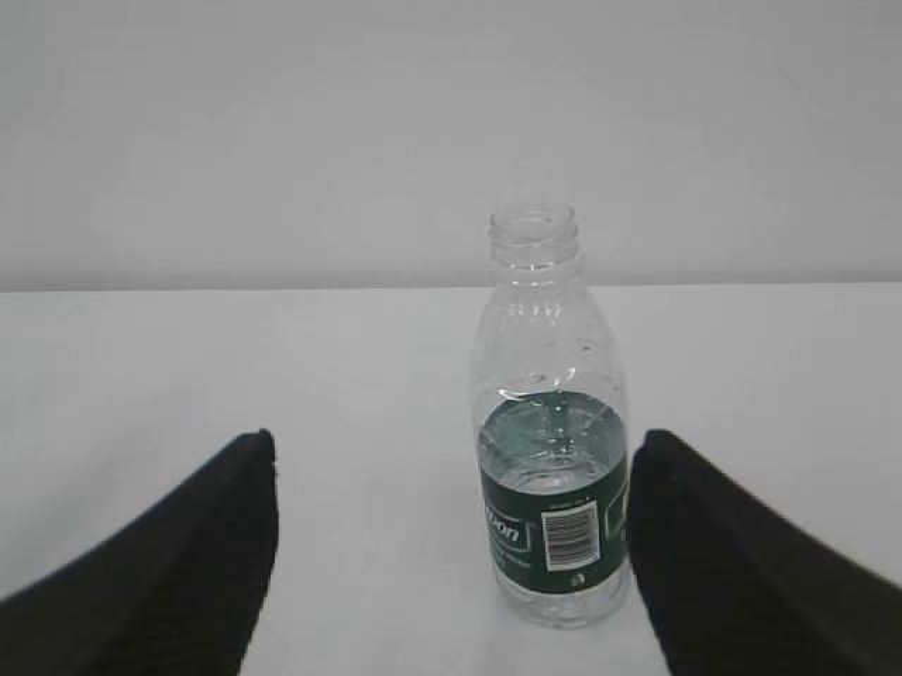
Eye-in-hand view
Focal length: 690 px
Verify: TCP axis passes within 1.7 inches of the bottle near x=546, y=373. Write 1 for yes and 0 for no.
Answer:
0
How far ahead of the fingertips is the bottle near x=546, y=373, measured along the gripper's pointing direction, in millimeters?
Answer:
approximately 108 millimeters
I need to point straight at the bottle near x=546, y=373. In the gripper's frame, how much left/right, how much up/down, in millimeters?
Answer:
right by 36 millimeters, down by 45 millimeters
